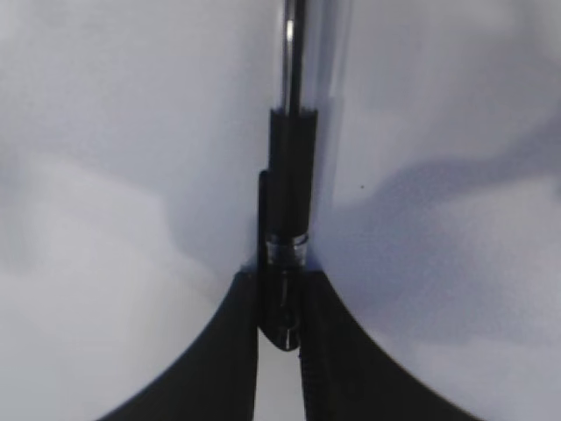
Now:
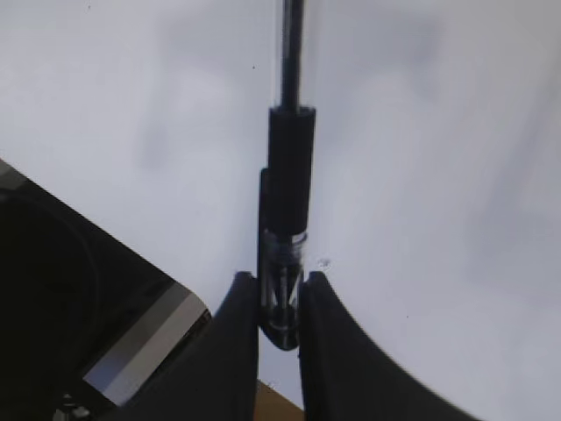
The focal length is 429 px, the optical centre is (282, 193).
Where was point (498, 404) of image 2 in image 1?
out of view
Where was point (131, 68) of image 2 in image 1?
out of view
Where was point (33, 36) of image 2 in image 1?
out of view
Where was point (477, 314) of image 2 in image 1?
out of view
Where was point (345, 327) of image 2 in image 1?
on the gripper
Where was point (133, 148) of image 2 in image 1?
out of view
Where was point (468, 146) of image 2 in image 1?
out of view
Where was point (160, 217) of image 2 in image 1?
out of view
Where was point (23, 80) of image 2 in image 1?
out of view
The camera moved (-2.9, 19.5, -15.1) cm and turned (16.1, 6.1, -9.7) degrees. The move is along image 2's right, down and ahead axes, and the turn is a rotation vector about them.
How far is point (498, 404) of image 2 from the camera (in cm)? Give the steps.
Same point in image 1: out of view, so can't triangulate
Estimated depth ≈ 30.8 cm
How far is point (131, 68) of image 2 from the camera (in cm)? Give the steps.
Same point in image 1: out of view, so can't triangulate
Estimated depth ≈ 27.0 cm
